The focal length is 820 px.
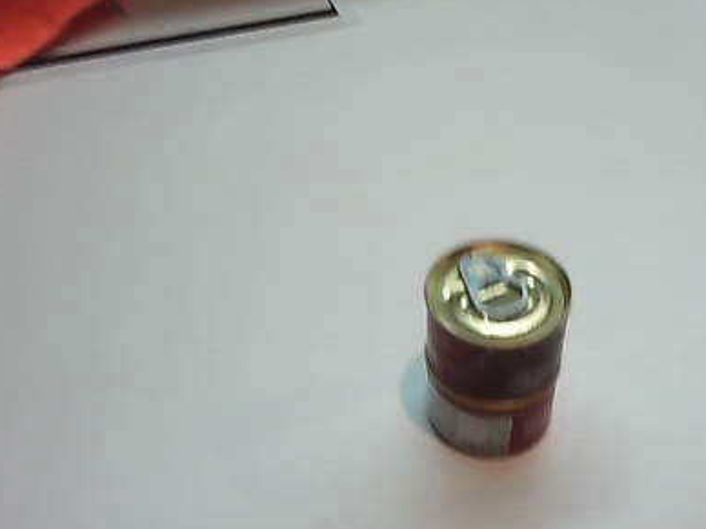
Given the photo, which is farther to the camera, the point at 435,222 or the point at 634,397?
the point at 435,222

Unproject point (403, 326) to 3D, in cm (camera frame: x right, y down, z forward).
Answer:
(2.4, 2.9, 38.8)

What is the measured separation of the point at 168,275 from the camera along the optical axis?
0.425 meters

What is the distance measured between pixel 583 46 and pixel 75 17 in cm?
36.9

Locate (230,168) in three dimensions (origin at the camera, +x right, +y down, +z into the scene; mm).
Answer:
(-70, -56, 485)

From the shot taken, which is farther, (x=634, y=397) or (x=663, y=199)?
(x=663, y=199)

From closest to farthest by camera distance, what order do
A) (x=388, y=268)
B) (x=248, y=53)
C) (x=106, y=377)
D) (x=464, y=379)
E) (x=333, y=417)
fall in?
(x=464, y=379) < (x=333, y=417) < (x=106, y=377) < (x=388, y=268) < (x=248, y=53)

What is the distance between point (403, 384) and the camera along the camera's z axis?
1.191ft

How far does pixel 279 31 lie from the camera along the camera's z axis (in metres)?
0.597

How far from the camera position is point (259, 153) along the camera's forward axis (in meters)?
0.494

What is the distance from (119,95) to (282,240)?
0.184 meters

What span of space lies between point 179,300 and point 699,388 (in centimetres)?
24.5

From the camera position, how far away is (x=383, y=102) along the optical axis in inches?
20.67

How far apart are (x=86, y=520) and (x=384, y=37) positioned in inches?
15.11

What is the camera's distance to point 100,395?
0.373 metres

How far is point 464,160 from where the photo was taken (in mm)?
477

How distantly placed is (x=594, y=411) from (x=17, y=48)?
44.8cm

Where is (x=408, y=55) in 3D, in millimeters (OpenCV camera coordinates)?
(38, -144, 565)

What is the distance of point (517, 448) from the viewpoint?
1.067ft

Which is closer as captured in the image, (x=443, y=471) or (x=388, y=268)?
(x=443, y=471)

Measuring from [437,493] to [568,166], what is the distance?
0.734ft

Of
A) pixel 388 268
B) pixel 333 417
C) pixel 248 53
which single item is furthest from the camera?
pixel 248 53

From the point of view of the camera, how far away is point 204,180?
47.8 centimetres
